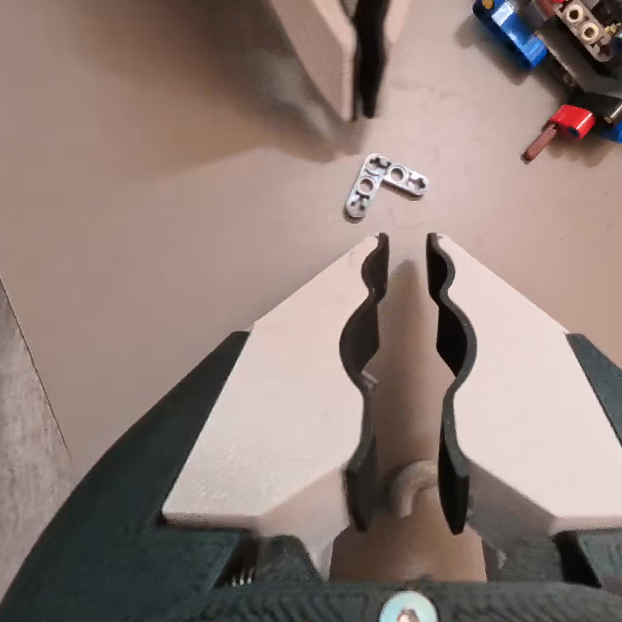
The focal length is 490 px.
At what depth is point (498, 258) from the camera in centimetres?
16.5

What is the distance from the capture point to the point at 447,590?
5.2cm

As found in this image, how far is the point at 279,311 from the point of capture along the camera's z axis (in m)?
0.103

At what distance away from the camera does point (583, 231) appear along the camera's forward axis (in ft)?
0.544

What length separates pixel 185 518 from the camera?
7.0 cm

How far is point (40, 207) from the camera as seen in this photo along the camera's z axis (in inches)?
6.41
